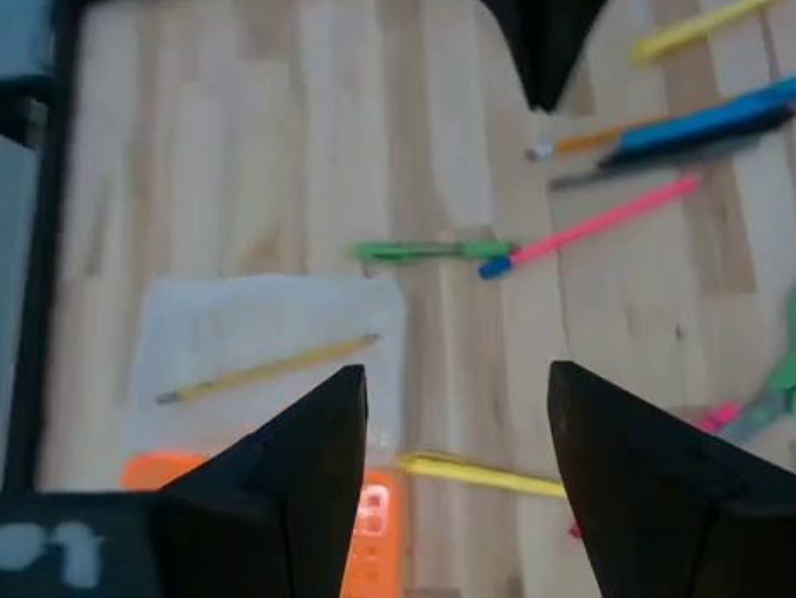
How far off is the yellow pencil seen at (326, 354) from the hand's fingertips? Report lengths in centimeters. Answer in a sentence.
The fingertips are 33.9 cm from the yellow pencil seen at (326, 354).

Tell me the along-axis distance from the gripper's tips to the pink pencil seen at (681, 186). Report lengths in centimeters. Tell me briefly.
31.6 cm along the approach axis.

does the tool need to go right to center on the pink pencil seen at (681, 186)
Yes

